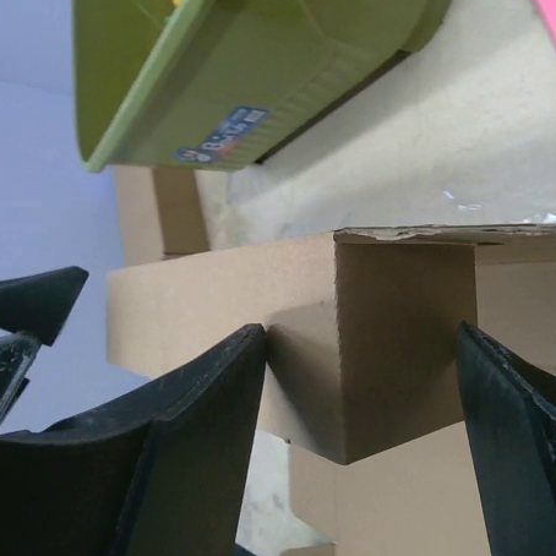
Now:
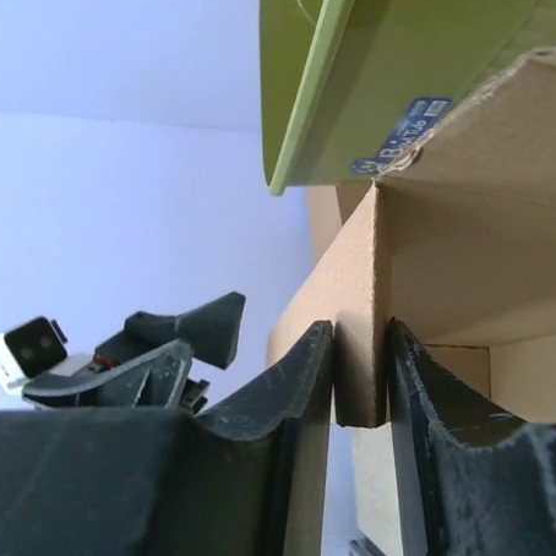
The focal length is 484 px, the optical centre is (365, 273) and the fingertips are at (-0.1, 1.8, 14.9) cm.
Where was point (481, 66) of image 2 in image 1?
[294, 91]
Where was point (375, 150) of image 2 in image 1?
[198, 142]
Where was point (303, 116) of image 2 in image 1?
[135, 110]
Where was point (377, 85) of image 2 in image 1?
[207, 92]
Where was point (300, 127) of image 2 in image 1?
[131, 118]
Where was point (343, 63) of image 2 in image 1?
[179, 73]
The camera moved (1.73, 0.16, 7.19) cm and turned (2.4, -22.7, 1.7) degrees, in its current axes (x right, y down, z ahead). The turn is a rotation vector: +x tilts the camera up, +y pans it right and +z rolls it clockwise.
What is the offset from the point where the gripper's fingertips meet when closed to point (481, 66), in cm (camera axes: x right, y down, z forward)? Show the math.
Same point in image 1: (294, 91)
Lens distortion: small
Without the rotation = (294, 91) rotated by (-2.4, 22.7, -1.7) degrees = (483, 110)
Parallax in y = 110 - 66 = 44 px
Pixels from centre = 110 - 273 = -163 px
Depth = (focal length * move down - pixels from centre * move ahead) / parallax = (484 * 0.16 - (-163) * 7.19) / 44 = (77.44 - (-1171.97)) / 44 = 1249.41 / 44 = 28.4 cm
Right of the camera ≈ 6.9 cm
Down from the camera ≈ -12.3 cm
From the fingertips = (right, down, depth) - fingertips = (6.9, -12.3, 28.4) - (-0.1, 1.8, 14.9) = (7.0, -14.1, 13.5) cm
Would closing now pinch that exact spot? no
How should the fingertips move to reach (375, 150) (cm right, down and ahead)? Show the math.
Same point in image 1: (198, 142)
Lens distortion: small
Without the rotation = (198, 142) rotated by (-2.4, 22.7, -1.7) degrees = (393, 172)
Parallax in y = 172 - 150 = 22 px
Pixels from centre = 172 - 273 = -101 px
Depth = (focal length * move down - pixels from centre * move ahead) / parallax = (484 * 0.16 - (-101) * 7.19) / 22 = (77.44 - (-726.19)) / 22 = 803.63 / 22 = 36.5 cm
Right of the camera = (x - centre x) * depth / focal length = (375 - 365) * 36.5 / 484 = 0.8 cm
Down from the camera = (y - centre y) * depth / focal length = (150 - 273) * 36.5 / 484 = -9.3 cm
From the fingertips = (right, down, depth) - fingertips = (0.8, -9.3, 36.5) - (-0.1, 1.8, 14.9) = (0.9, -11.1, 21.6) cm
Would closing now pinch that exact spot? no
